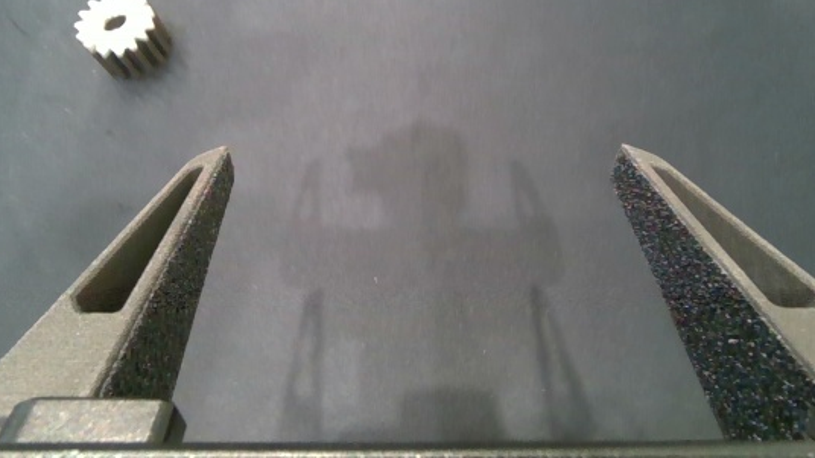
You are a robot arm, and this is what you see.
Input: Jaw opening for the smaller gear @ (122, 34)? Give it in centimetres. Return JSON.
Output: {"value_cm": 3.8}
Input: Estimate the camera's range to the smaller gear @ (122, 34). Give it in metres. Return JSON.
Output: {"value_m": 0.261}
